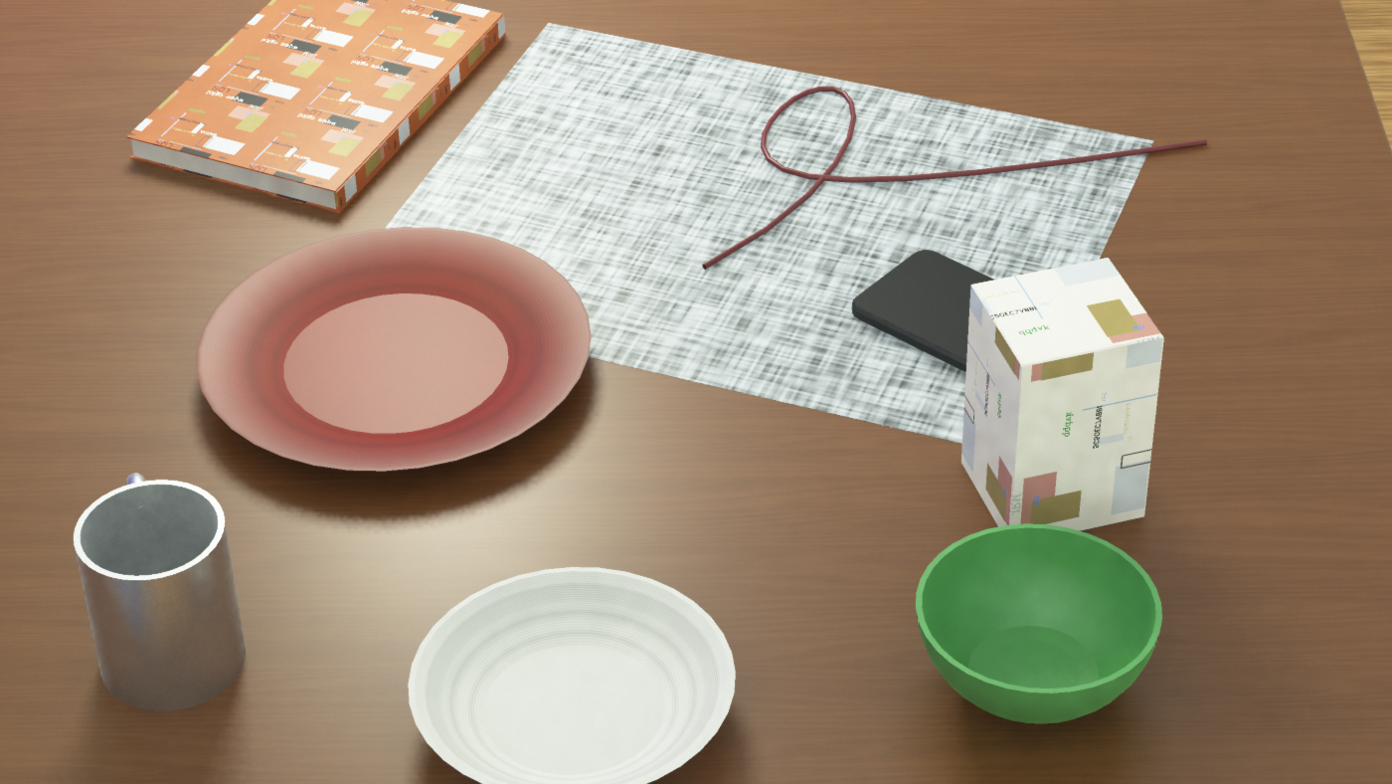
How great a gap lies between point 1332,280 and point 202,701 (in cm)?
69.9

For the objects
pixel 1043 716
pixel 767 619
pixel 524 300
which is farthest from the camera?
pixel 524 300

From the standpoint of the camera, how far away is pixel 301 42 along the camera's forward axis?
73.10 inches

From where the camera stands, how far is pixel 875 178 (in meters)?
1.749

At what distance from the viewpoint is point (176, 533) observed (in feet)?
4.692

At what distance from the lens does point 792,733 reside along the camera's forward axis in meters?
1.392

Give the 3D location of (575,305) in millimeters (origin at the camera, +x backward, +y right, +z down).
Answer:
(-1632, -69, -49)

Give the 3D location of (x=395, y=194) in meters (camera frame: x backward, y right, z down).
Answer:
(-1.751, -0.184, -0.121)

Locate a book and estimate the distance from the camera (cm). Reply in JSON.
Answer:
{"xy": [317, 95], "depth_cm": 180.8}

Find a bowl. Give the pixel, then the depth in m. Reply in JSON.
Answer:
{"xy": [1037, 621], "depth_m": 1.440}

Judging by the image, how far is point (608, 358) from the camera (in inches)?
63.84

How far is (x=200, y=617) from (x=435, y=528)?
0.551ft

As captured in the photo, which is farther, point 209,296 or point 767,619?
point 209,296

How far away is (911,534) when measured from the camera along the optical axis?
4.929ft

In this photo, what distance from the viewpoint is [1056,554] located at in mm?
1436

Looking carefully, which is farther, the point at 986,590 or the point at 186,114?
the point at 186,114

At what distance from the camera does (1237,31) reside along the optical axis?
6.163 feet

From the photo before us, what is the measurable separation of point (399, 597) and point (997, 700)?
320 millimetres

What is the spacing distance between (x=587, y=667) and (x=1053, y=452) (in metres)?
0.261
